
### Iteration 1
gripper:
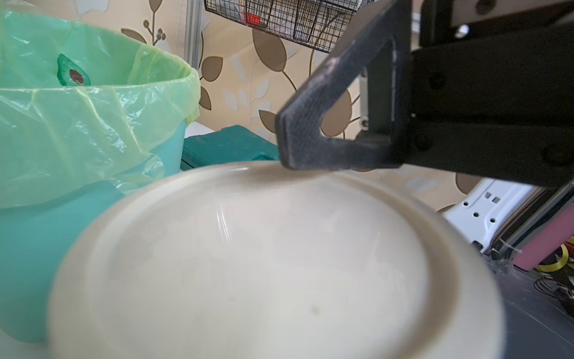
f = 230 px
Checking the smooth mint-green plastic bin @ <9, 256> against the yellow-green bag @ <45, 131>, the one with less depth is the yellow-green bag.

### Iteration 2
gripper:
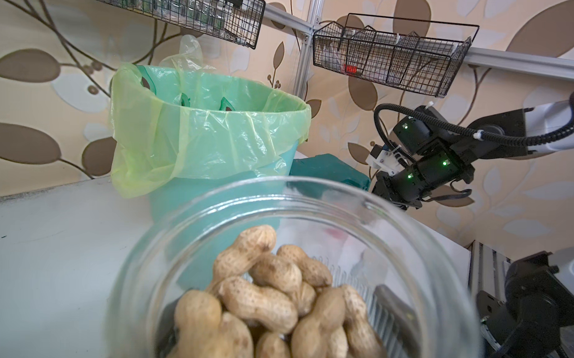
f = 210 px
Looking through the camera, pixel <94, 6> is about 38.4 centimeters away.

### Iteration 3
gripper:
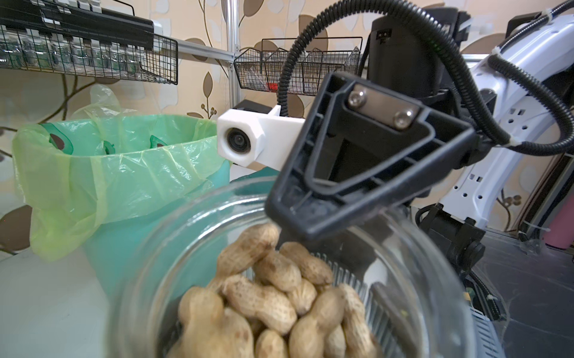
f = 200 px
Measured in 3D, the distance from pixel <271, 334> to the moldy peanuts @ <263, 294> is 1.2 centimeters.
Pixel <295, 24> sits 68.4 centimeters from the camera.
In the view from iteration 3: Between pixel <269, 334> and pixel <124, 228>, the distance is 22.7 centimeters.
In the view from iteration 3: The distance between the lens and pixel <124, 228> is 21.6 centimeters.

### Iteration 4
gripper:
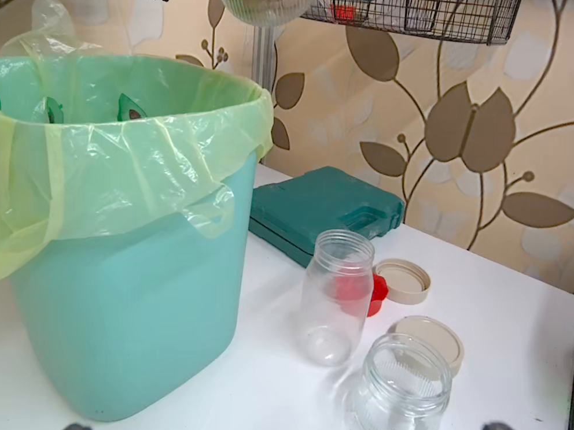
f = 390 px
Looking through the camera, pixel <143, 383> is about 33.9 centimeters away.
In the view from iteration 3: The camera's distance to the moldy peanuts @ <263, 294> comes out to 6.8 centimeters.
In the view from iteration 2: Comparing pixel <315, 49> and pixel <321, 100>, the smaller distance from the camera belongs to pixel <315, 49>.

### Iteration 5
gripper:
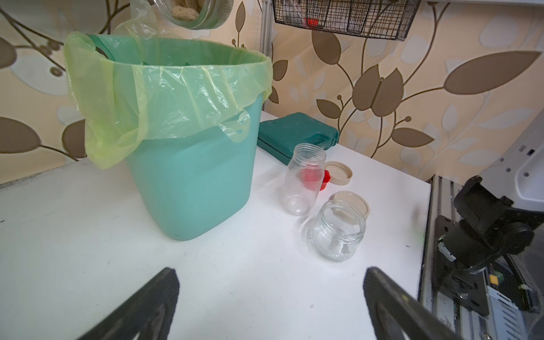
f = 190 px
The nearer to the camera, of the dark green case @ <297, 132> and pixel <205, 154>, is pixel <205, 154>.

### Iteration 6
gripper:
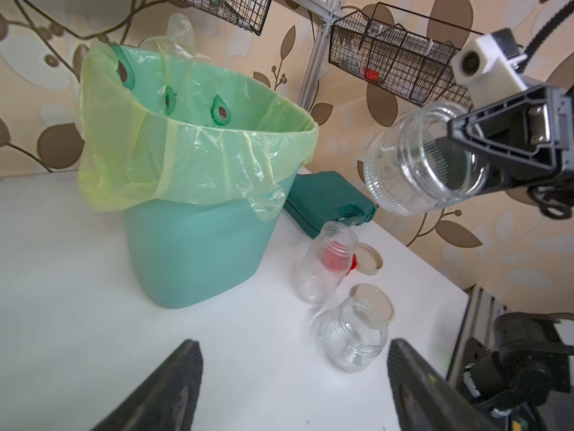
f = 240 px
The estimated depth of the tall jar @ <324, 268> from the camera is 37.7 centimeters.
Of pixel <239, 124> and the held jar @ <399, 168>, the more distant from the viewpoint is pixel <239, 124>.
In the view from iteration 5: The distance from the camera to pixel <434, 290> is 31.0 centimeters.
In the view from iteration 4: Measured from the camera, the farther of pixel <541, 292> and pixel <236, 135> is pixel <541, 292>.
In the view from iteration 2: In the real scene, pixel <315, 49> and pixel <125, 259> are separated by 66.9 centimeters, point to point.
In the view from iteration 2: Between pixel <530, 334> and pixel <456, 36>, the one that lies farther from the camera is pixel <456, 36>.
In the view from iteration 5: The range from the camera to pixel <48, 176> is 40.5 centimeters.
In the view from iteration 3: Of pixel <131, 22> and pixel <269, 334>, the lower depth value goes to pixel <269, 334>.
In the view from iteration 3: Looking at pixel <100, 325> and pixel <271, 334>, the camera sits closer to pixel <271, 334>.
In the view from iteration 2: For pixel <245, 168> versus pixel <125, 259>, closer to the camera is pixel <245, 168>.
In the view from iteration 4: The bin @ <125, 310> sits 28.7 centimeters from the camera.
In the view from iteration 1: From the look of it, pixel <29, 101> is 11.4 centimeters from the camera.
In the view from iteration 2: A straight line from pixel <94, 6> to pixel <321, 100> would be 66.9 centimeters long.
